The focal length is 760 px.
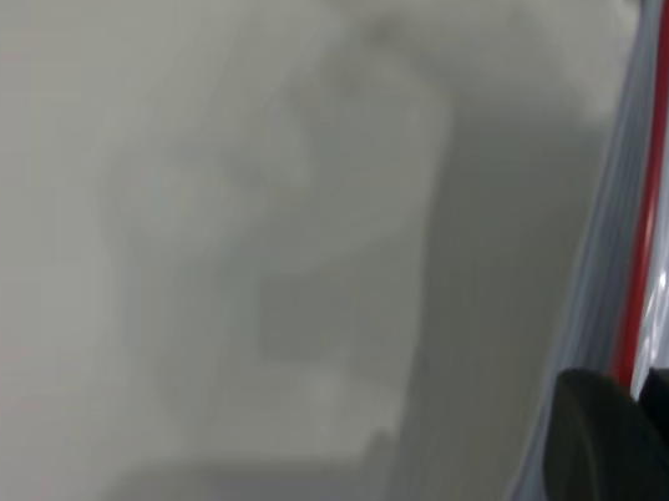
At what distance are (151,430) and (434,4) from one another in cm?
18.0

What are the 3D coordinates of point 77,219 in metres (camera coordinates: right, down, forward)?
(-0.080, -0.009, 0.238)

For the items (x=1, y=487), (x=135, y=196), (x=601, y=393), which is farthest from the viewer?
(x=135, y=196)

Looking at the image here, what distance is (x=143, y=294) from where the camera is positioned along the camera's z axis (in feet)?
0.756

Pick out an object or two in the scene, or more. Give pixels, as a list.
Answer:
- red strip (650, 172)

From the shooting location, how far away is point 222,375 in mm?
225

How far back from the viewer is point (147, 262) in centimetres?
23.5

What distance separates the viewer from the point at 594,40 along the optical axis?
11.28 inches

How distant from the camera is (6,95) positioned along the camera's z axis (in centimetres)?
25.0

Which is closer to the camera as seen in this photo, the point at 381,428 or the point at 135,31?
the point at 381,428

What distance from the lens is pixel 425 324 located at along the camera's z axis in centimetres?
23.9

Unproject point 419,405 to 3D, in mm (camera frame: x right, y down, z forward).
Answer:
(25, 47, 230)

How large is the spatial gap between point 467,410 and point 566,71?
131 mm

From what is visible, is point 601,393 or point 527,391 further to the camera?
point 527,391

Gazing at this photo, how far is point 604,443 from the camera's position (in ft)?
0.335

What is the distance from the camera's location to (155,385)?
222mm

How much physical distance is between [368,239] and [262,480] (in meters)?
0.081
